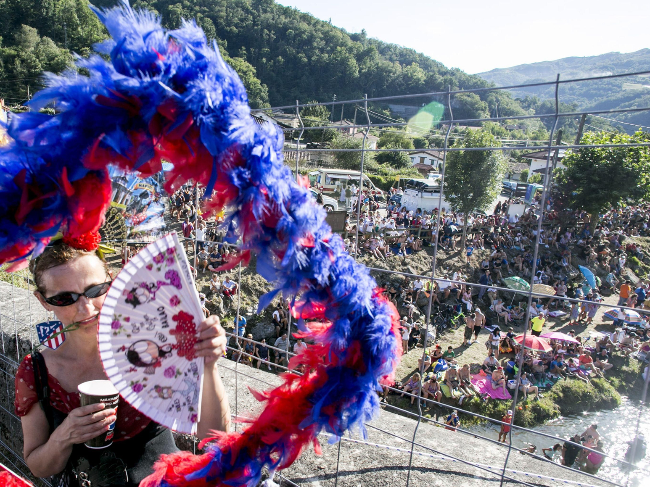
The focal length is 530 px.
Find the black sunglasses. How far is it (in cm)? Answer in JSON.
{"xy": [75, 296], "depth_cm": 111.4}
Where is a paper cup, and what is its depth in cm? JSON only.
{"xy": [104, 398], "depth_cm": 103.6}
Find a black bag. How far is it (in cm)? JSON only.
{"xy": [106, 461], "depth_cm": 111.2}
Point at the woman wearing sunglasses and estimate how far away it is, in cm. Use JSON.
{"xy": [77, 365], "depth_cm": 119.1}
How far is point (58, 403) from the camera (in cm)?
114.6
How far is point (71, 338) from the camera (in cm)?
120.5
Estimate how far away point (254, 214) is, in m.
0.75
